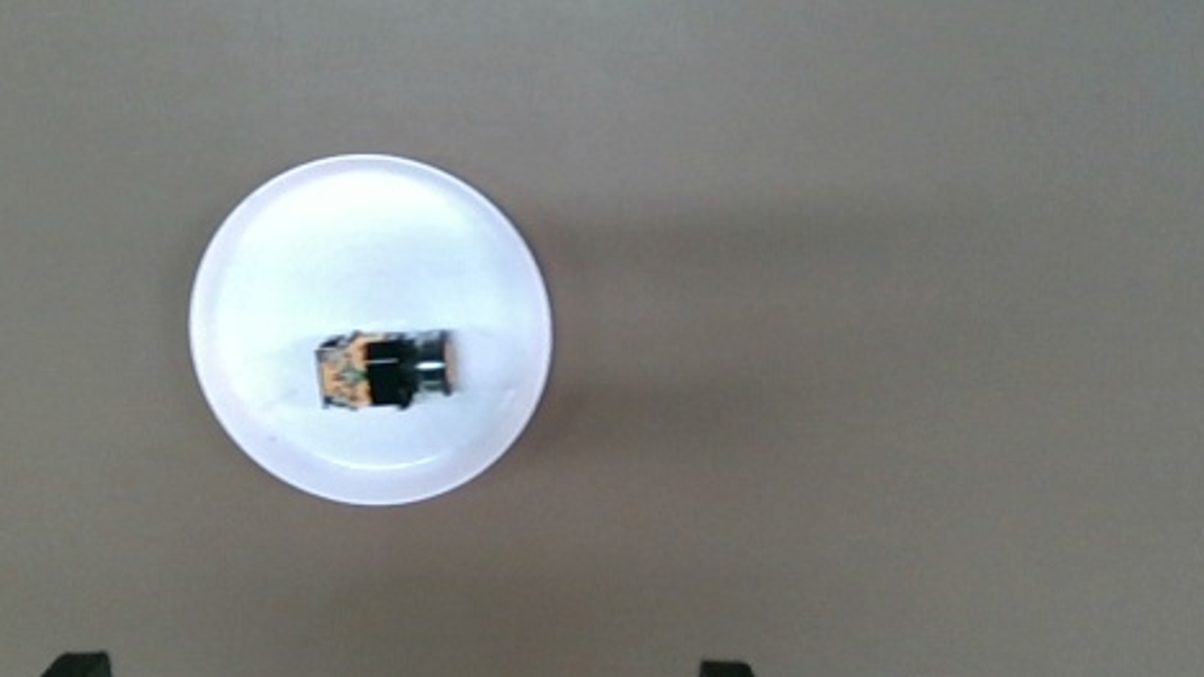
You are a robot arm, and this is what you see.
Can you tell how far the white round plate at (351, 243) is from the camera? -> 51.2 cm
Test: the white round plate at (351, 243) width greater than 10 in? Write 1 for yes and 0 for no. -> 0
